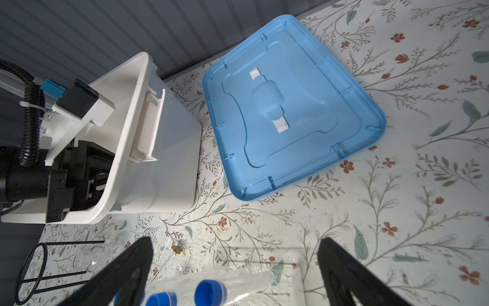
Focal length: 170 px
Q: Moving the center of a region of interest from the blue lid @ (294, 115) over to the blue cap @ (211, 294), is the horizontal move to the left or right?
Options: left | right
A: left
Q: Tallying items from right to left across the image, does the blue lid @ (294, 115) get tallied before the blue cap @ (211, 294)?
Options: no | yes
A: yes
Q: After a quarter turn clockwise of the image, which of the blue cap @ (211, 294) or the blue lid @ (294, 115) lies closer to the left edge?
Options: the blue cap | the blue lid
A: the blue cap
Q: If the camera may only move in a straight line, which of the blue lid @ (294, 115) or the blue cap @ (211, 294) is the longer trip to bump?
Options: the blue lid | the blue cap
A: the blue lid
